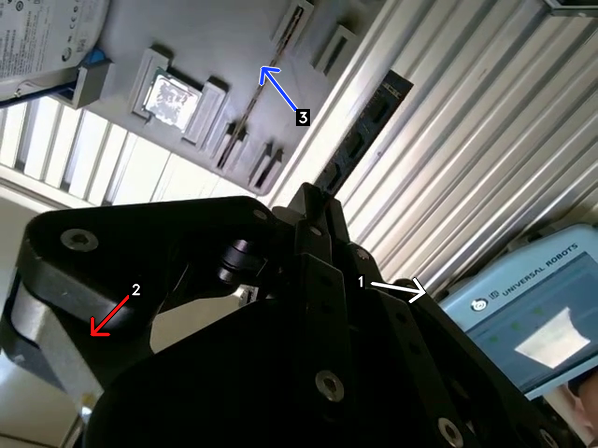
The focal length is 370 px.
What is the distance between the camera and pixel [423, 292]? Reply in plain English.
From the lens, pixel [423, 292] is about 12.0 cm away.
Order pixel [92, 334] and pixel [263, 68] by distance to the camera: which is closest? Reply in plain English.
Between pixel [263, 68] and pixel [92, 334], the nearer to the camera turns out to be pixel [92, 334].
